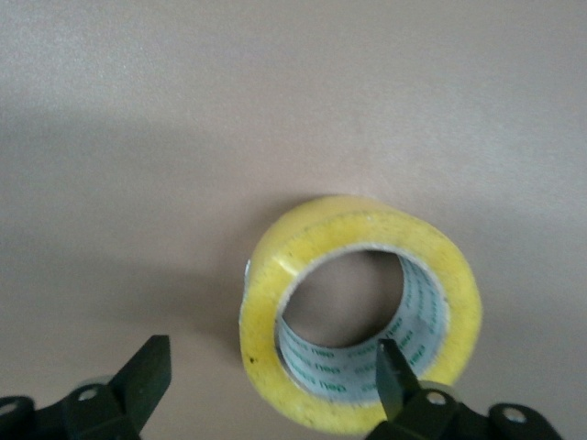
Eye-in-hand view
Relative to the jaws, the side-to-side position of the tape is 2.2 centimeters to the right.
Aiming the end effector at the tape requires, in the camera image, a move down.
